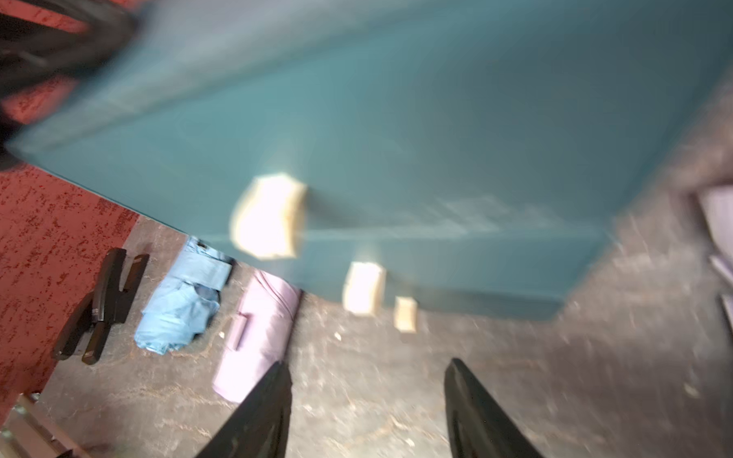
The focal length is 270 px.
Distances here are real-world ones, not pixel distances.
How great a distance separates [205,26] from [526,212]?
0.301 feet

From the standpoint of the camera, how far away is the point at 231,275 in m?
0.354

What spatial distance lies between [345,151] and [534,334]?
0.665ft

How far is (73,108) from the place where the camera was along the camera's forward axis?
8.1 cm

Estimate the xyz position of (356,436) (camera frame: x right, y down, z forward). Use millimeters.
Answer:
(-8, 152, 219)

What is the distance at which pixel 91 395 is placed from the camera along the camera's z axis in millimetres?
370

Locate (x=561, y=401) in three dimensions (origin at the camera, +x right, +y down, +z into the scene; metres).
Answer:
(0.125, 0.103, 0.180)

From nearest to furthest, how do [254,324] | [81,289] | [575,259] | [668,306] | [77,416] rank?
1. [575,259]
2. [668,306]
3. [254,324]
4. [77,416]
5. [81,289]

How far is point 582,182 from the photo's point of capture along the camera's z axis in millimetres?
62

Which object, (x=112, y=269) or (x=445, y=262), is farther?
(x=112, y=269)

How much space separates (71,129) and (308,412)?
0.243 metres

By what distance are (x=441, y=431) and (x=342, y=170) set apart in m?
0.204

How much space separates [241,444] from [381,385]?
183 millimetres

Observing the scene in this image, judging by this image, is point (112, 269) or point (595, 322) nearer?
point (595, 322)

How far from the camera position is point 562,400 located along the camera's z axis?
7.07 inches

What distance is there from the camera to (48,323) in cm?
46.8

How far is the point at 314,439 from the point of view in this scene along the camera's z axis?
9.11 inches

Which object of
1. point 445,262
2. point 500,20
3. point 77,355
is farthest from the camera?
point 77,355

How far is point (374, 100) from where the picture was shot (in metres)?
0.051

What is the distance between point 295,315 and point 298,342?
1.04 inches

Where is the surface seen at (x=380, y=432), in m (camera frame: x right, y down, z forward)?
(0.011, 0.145, 0.214)

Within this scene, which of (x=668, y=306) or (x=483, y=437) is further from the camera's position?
(x=668, y=306)

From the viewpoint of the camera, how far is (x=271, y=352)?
0.822ft
